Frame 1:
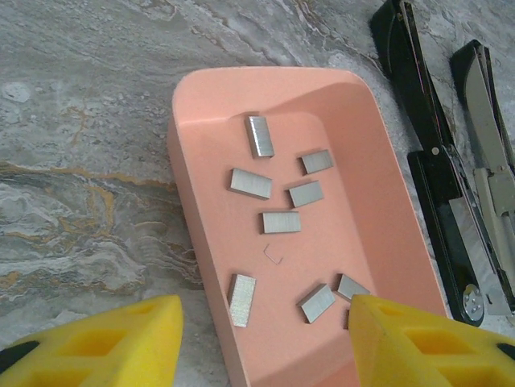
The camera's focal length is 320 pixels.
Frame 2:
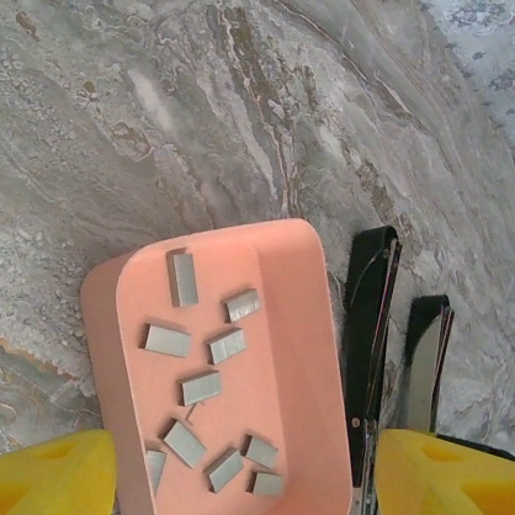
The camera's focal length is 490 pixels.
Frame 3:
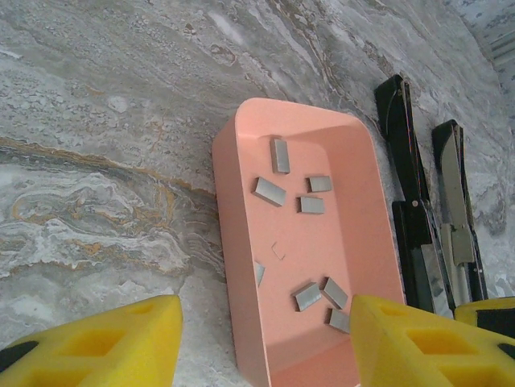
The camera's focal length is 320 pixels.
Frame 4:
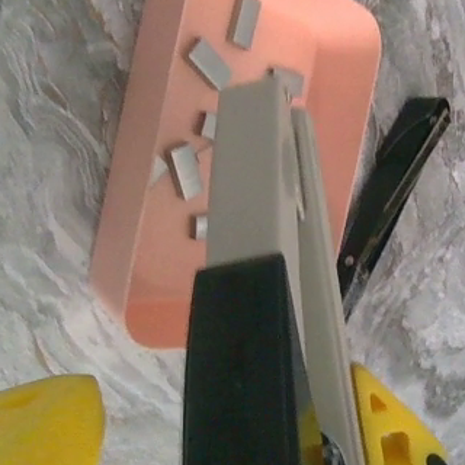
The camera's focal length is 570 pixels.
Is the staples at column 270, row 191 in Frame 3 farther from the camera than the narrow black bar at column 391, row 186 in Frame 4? no
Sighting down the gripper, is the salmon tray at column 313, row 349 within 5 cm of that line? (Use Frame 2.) no
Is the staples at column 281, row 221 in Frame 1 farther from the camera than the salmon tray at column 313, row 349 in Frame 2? no
